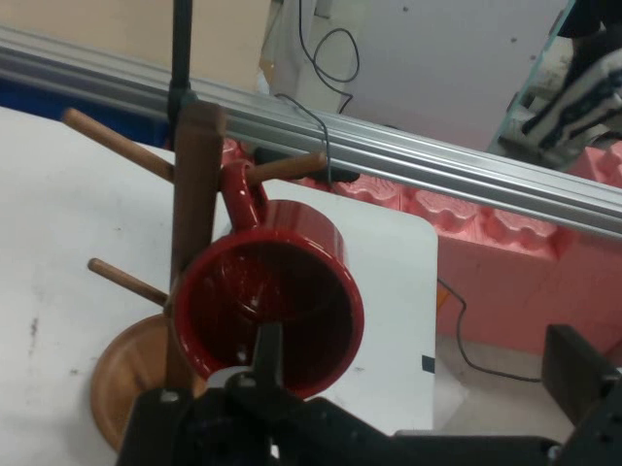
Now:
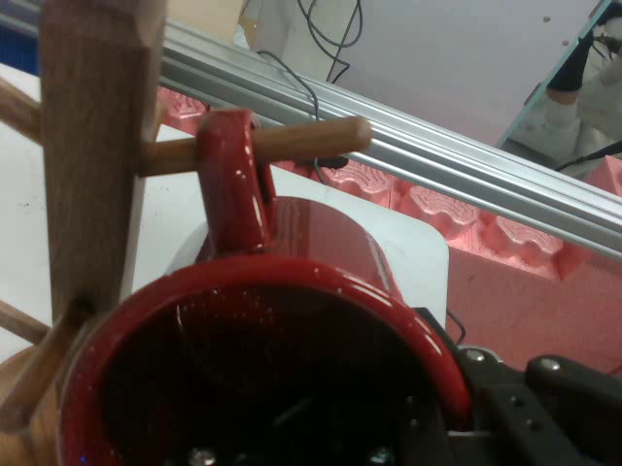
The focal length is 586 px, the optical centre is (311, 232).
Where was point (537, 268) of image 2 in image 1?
[536, 251]
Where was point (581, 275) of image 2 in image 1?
[575, 253]
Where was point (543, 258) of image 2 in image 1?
[540, 242]
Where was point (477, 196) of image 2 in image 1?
[469, 193]
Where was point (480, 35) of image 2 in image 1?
[459, 58]
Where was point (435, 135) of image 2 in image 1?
[427, 146]
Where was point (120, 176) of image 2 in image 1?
[210, 193]
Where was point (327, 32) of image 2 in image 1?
[330, 72]
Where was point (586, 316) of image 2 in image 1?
[586, 290]
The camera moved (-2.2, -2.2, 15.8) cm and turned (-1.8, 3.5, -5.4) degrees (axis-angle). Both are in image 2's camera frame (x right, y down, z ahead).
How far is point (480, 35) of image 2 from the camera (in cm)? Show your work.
Match in image 1: (459, 58)
Lens distortion: small
Without the rotation = (459, 58) rotated by (1.8, -3.5, 5.4) degrees = (439, 53)
Parallax in x = 439 - 480 = -41 px
Pixels from centre = 439 - 311 = 128 px
Depth = (focal length × move right - pixels from centre × move ahead) / parallax = (586 × (-2.2) - 128 × 15.8) / (-41) = (-1289.2 - 2022.4) / (-41) = -3311.6 / (-41) = 80.8 cm
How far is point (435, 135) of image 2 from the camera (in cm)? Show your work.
Match in image 1: (427, 146)
Lens distortion: small
Without the rotation = (427, 146) rotated by (1.8, -3.5, 5.4) degrees = (399, 138)
Parallax in x = 399 - 435 = -36 px
Pixels from centre = 399 - 311 = 88 px
Depth = (focal length × move right - pixels from centre × move ahead) / parallax = (586 × (-2.2) - 88 × 15.8) / (-36) = (-1289.2 - 1390.4) / (-36) = -2679.6 / (-36) = 74.4 cm
